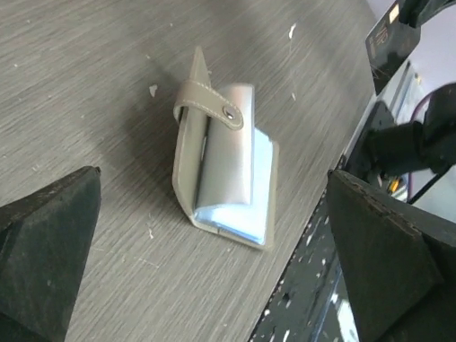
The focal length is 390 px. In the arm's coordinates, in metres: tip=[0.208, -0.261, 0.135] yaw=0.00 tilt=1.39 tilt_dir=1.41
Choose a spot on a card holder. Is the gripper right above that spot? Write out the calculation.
Card holder: pixel (214, 115)
Going straight down, the gripper lands at: (81, 224)
Offset right in the image ≈ 0.039 m
Offset up in the image ≈ 0.057 m
Image right, in the arm's axes = (cos(yaw), sin(yaw)) = (cos(0.00), sin(0.00)) = (1.000, 0.000)
Image up, in the arm's axes = (-sin(yaw), cos(yaw)) = (0.000, 1.000)
Move = offset right · image right + offset up · image up = 0.039 · (1.000, 0.000) + 0.057 · (0.000, 1.000) = (0.039, 0.057) m
Target = tip + move = (0.208, -0.261) + (0.039, 0.057) = (0.247, -0.204) m
Length of the move = √(0.039² + 0.057²) = 0.069 m
Lined up (within 0.02 m)? 0.069 ≥ 0.02, so no
